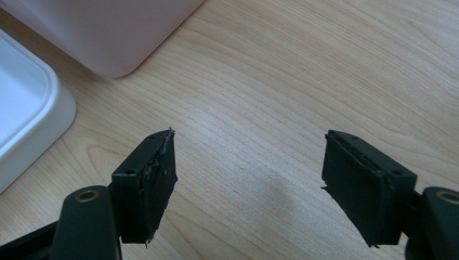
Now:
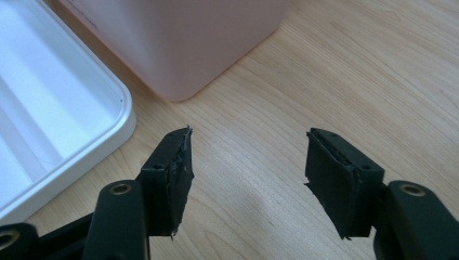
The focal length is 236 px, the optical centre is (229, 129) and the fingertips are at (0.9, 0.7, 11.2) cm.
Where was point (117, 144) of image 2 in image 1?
[56, 133]
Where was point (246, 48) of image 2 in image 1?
[189, 9]
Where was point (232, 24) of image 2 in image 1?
out of view
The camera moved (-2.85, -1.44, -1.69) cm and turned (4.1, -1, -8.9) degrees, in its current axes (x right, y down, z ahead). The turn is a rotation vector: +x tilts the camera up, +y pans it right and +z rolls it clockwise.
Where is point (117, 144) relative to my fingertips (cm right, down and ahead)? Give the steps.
Same point in image 1: (56, 133)
Lens distortion: small
Corrected for the turn = (56, 133) rotated by (-4.1, 1, 8.9) degrees = (62, 124)
Shift in x = 62 - 117 = -55 px
Pixels from centre = 62 - 229 = -167 px
Depth = (focal length * move right - pixels from centre * move ahead) / shift = (236 * (-2.85) - (-167) * (-1.69)) / (-55) = (-672.6 - 282.23) / (-55) = -954.83 / (-55) = 17.4 cm
Right of the camera = (x - centre x) * depth / focal length = (117 - 229) * 17.4 / 236 = -8.3 cm
Down from the camera = (y - centre y) * depth / focal length = (144 - 129) * 17.4 / 236 = 1.1 cm
Offset = (right, down, depth) - fingertips = (-8.3, 1.1, 17.4) - (0.9, 0.7, 11.2) = (-9.2, 0.4, 6.2) cm
Would the fingertips close on that exact spot? no
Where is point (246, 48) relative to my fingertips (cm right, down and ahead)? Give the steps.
Same point in image 1: (189, 9)
Lens distortion: small
Corrected for the turn = (189, 9) rotated by (-4.1, 1, 8.9) degrees = (212, 26)
Shift in x = 212 - 246 = -34 px
Pixels from centre = 212 - 229 = -17 px
Depth = (focal length * move right - pixels from centre * move ahead) / shift = (236 * (-2.85) - (-17) * (-1.69)) / (-34) = (-672.6 - 28.73) / (-34) = -701.33 / (-34) = 20.6 cm
Right of the camera = (x - centre x) * depth / focal length = (246 - 229) * 20.6 / 236 = 1.5 cm
Down from the camera = (y - centre y) * depth / focal length = (48 - 129) * 20.6 / 236 = -7.1 cm
Offset = (right, down, depth) - fingertips = (1.5, -7.1, 20.6) - (0.9, 0.7, 11.2) = (0.6, -7.8, 9.4) cm
Would the fingertips close on that exact spot? no
